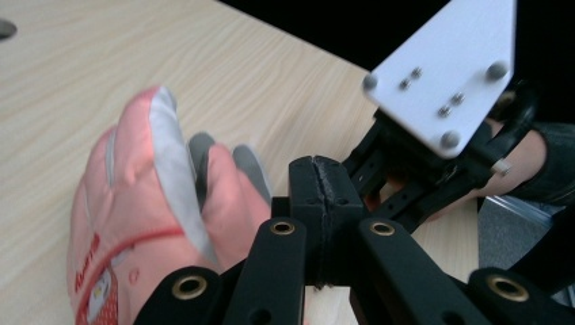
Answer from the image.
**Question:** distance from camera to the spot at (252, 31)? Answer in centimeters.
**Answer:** 41.0 centimeters.

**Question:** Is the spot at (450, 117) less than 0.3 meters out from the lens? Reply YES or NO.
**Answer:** YES.

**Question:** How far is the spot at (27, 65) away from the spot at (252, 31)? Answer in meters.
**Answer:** 0.255 meters.

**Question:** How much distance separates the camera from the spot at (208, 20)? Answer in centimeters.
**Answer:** 39.9 centimeters.

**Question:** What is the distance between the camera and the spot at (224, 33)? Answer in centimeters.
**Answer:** 39.0 centimeters.

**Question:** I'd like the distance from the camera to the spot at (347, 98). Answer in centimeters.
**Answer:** 36.6 centimeters.

